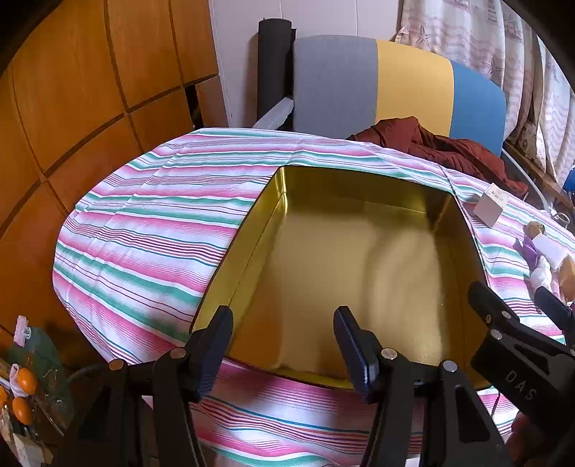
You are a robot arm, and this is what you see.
How much further from the lens than pixel (186, 268) is pixel (155, 214)?
A) 17.7 cm B) 8.1 cm C) 38.6 cm

B

How much further from the lens than pixel (342, 256) is pixel (355, 117)?
A) 248.3 cm B) 116.5 cm C) 54.7 cm D) 25.7 cm

C

How much further from the lens than pixel (188, 287) is pixel (370, 218)?
A) 9.3 cm B) 4.9 cm

B

i need the depth for pixel (299, 394)
A) 8.1 cm B) 16.6 cm C) 4.0 cm D) 1.9 cm

B

What's the straight distance from pixel (342, 256) over to pixel (155, 214)?
A) 32.3 cm B) 47.1 cm C) 22.1 cm

A

